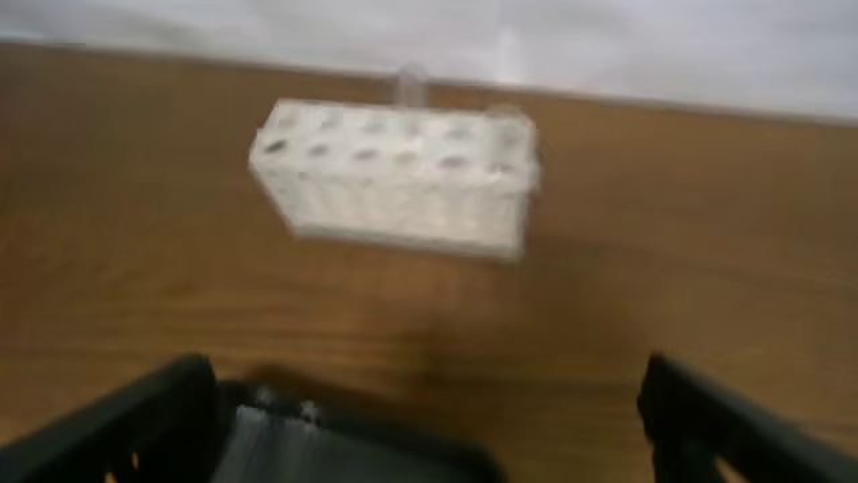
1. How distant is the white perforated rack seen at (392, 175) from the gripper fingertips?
about 19.2 centimetres
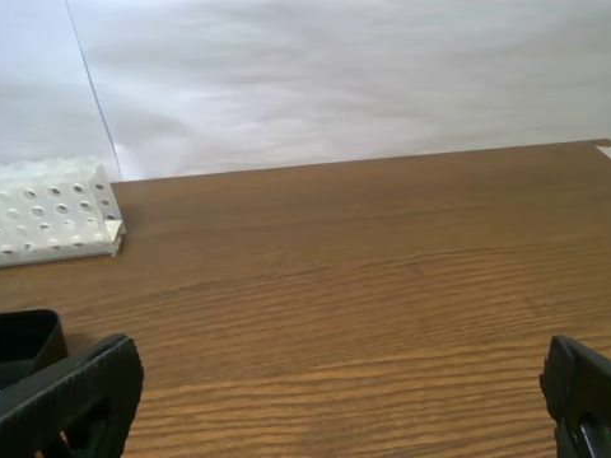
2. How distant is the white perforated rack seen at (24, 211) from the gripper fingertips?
about 43.8 centimetres
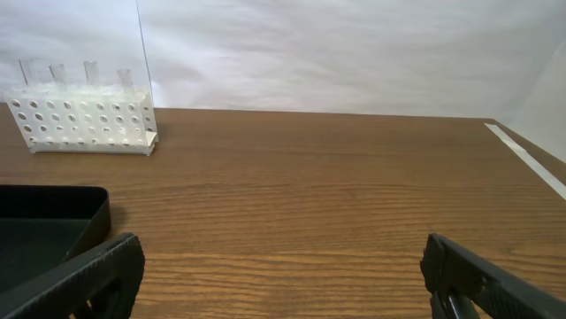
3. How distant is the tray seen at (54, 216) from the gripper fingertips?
about 33.9 centimetres
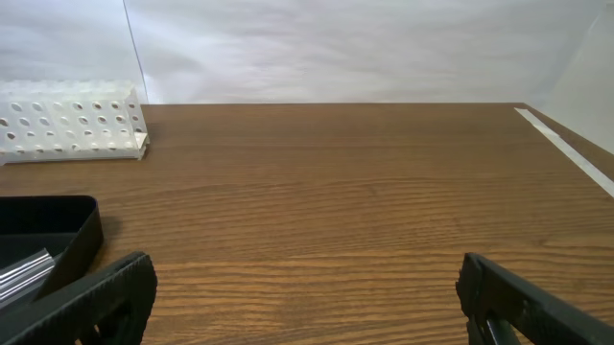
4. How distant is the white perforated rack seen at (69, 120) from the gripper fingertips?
about 43.1 centimetres
